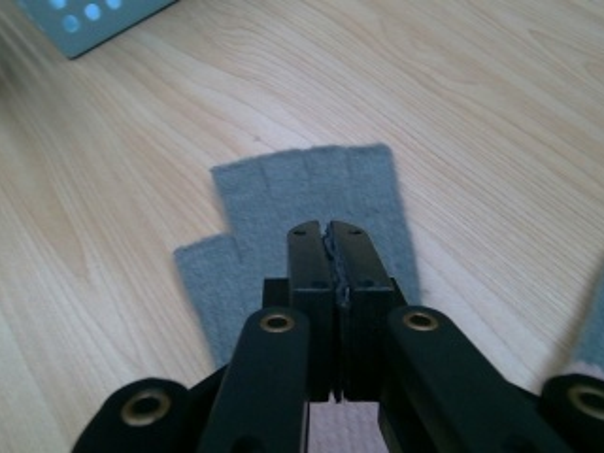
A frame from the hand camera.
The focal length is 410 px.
Estimate how far from the lens the glove at (306, 201) is. In m, please. Digits only.
Answer:
0.204
What's the range from the camera to the point at (433, 336), in m? Digits only.
Answer:
0.066
Find the depth of the point at (10, 431). In m, please. Digits only.
Answer:
0.162
Looking at this photo, what's the depth of the point at (150, 321), in m? Digits only.
Answer:
0.181
Work out how far the point at (16, 229) is from the camera's viewpoint. In m, please. Digits only.
Answer:
0.204
What distance separates the glove at (306, 201) from the point at (16, 229), in m? Digits only.
Answer:
0.149
Is it more than 0.15m from the camera to the point at (316, 31)? Answer yes or no.
Answer:
yes
